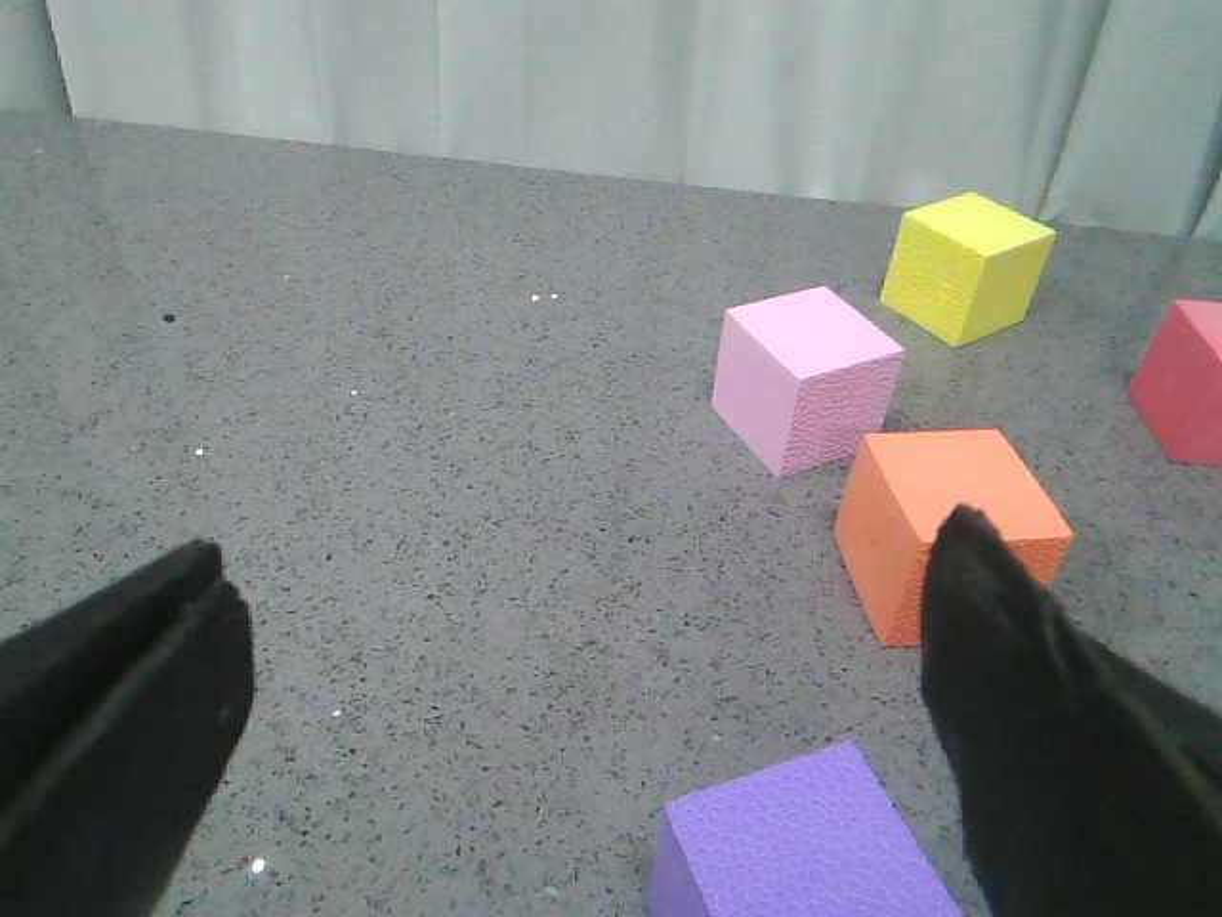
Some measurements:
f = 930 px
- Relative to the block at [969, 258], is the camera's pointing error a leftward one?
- Yes.
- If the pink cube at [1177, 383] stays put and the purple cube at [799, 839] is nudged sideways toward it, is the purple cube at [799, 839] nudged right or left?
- Right.
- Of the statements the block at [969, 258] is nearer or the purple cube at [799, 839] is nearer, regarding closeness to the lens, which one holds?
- The purple cube is nearer.
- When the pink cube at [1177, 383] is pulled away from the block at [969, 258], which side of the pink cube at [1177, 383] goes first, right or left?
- Right.
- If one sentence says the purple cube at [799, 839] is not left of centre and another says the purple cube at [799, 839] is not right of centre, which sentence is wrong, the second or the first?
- The second.
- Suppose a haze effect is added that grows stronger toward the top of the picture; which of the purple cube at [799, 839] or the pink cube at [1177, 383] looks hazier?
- The pink cube.
